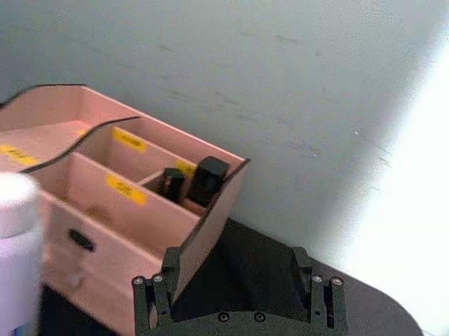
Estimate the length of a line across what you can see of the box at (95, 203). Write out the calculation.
True size ≈ 23.5 cm
Edges: (56, 289), (138, 111)
Size in the image = √((138 - 56)² + (289 - 111)²) = 196 px
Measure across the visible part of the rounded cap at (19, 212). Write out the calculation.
True size ≈ 3.6 cm
Edges: (19, 173), (19, 234)
Size in the image = 234 - 173 = 61 px
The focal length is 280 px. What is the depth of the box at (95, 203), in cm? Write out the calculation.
Distance from the camera = focal length · true size / size in the image = 280 · 23.5 / 196 = 33.6 cm
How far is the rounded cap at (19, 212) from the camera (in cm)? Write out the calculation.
Distance from the camera = focal length · true size / size in the image = 280 · 3.6 / 61 = 16.5 cm
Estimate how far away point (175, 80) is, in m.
0.443
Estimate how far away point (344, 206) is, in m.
0.421
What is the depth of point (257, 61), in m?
0.394
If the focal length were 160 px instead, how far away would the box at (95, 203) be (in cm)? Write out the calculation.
Distance from the camera = focal length · true size / size in the image = 160 · 23.5 / 196 = 19.2 cm
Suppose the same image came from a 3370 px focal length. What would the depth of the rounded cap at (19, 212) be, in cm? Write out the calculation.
Distance from the camera = focal length · true size / size in the image = 3370 · 3.6 / 61 = 198.9 cm
